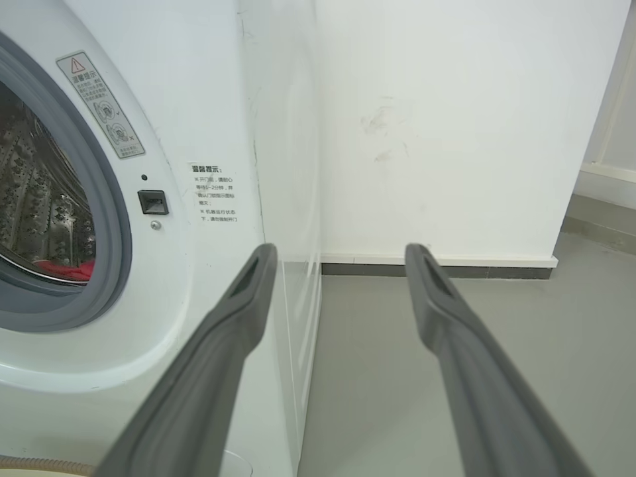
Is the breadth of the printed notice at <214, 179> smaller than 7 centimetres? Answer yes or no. yes
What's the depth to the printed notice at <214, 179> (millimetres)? approximately 252 millimetres
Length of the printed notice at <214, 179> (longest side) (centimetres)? approximately 4.7 centimetres
